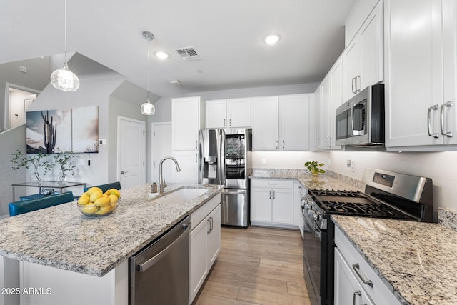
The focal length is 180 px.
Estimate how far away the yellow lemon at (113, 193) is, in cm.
135.4
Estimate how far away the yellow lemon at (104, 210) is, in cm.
119.7
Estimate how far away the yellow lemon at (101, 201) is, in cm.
117.9
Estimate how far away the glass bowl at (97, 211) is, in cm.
118.1
